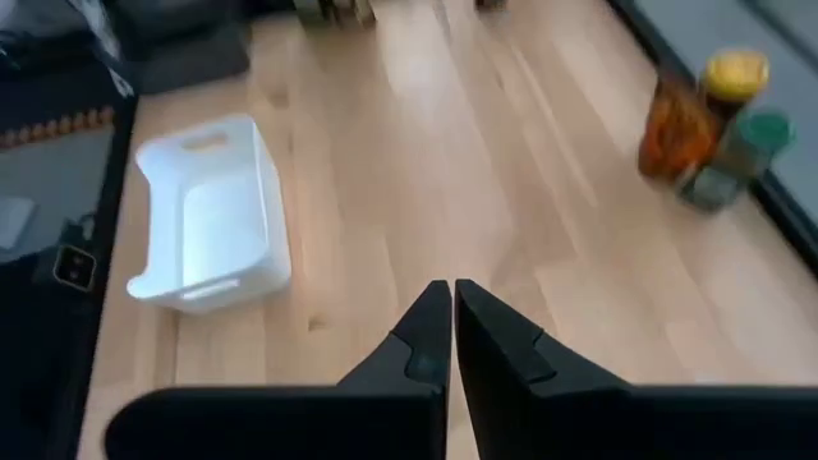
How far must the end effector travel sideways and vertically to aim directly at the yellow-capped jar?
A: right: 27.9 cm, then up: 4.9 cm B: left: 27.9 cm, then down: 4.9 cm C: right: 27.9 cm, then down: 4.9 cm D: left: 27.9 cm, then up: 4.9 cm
A
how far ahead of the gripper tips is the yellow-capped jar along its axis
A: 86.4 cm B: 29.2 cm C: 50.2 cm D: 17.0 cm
B
